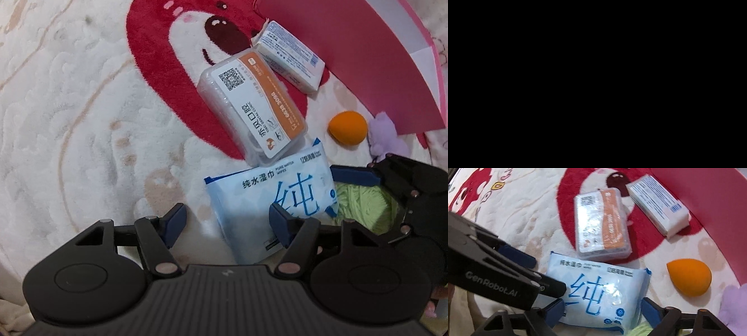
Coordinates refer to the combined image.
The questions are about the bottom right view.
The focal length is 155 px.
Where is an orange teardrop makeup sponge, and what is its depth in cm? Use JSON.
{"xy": [690, 279], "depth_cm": 14.0}
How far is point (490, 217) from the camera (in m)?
0.220
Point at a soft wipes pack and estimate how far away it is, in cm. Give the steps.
Location: (601, 296)
Edges: (589, 327), (600, 262)
Span in pixels = sqrt((600 - 589)^2 + (327 - 262)^2) = 66 px
Real span ≈ 6.5 cm
Depth = focal length * real span / span in pixels = 155 * 6.5 / 66 = 15.3 cm
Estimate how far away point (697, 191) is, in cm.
14.5
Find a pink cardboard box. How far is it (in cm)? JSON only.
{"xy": [706, 191], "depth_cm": 13.0}
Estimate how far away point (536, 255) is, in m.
0.189
